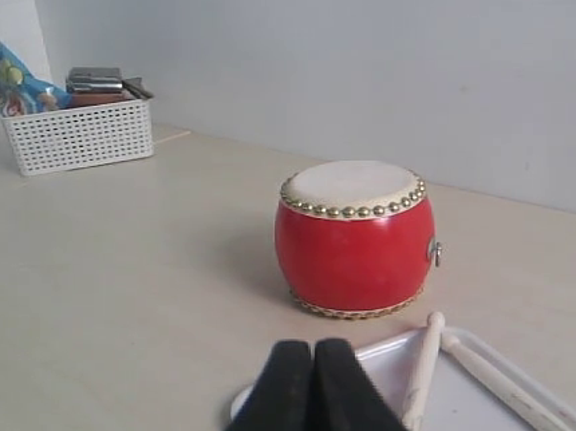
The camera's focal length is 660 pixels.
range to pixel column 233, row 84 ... 1.047 metres.
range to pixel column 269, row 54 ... 0.963 metres.
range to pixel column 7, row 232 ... 0.803 metres.
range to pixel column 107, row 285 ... 0.653 metres.
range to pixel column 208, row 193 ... 0.875 metres.
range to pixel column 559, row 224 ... 0.693 metres.
